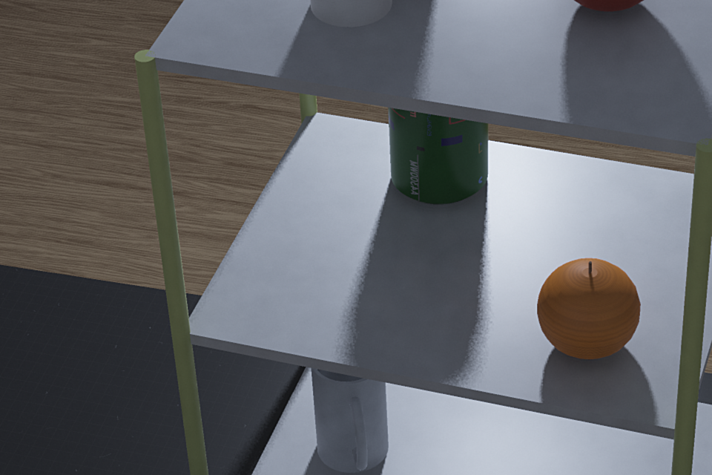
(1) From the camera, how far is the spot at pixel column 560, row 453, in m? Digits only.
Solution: 1.92
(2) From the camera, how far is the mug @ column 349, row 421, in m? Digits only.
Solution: 1.87
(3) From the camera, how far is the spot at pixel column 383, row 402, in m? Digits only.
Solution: 1.88
